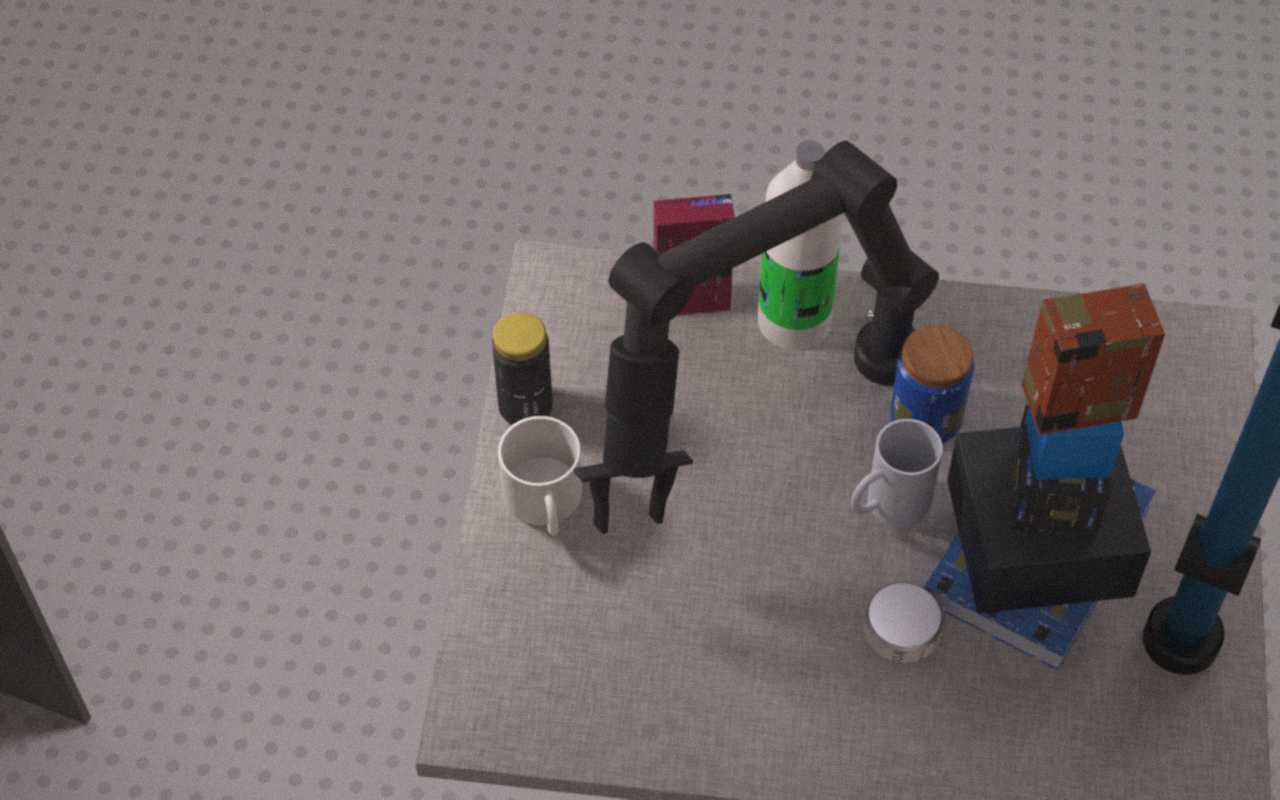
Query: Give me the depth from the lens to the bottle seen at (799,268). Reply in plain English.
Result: About 2.51 m from the camera.
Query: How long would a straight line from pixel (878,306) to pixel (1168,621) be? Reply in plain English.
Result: ~0.47 m
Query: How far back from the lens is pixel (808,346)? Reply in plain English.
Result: It's about 2.64 m away.
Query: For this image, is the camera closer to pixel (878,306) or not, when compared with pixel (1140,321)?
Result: nope
